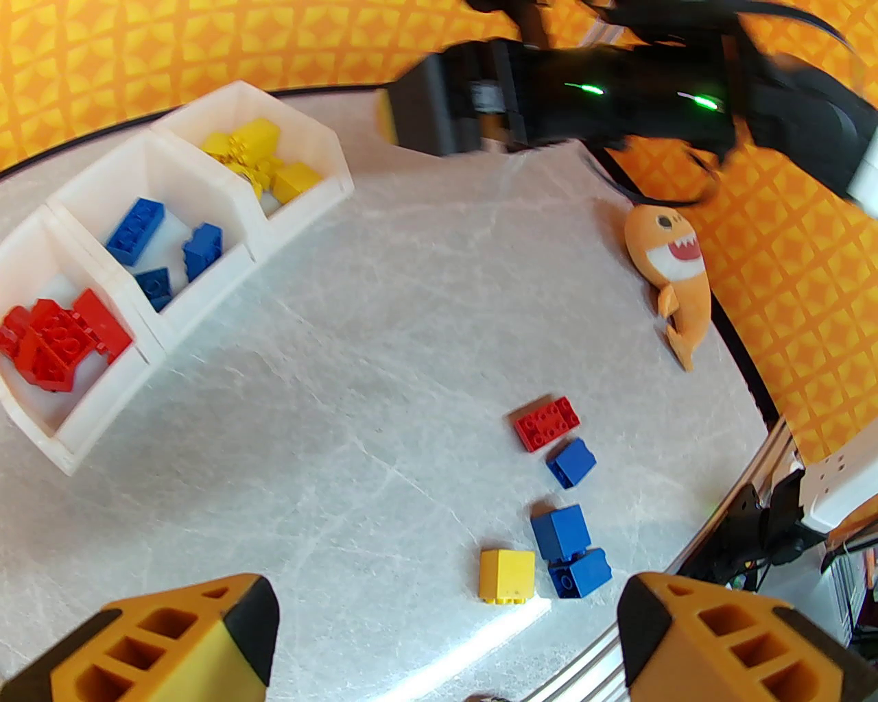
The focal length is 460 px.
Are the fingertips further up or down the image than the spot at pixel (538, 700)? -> Up.
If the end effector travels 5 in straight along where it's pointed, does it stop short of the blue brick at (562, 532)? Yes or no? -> Yes.
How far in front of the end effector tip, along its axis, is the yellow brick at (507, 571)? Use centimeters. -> 14.8 cm.
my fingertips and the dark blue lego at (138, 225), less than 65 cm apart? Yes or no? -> Yes.
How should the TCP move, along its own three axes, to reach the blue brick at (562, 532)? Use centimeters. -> Right: 11.3 cm, down: 19.1 cm and forward: 17.9 cm.
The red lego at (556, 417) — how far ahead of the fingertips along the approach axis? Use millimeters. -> 273 mm.
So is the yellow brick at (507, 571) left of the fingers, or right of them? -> Right.
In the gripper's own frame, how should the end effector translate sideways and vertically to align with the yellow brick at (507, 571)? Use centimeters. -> Right: 6.4 cm and down: 19.5 cm.
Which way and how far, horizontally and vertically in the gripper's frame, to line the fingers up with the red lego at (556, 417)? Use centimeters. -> Right: 12.4 cm and down: 14.1 cm.
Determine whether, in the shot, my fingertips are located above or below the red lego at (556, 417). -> Below.
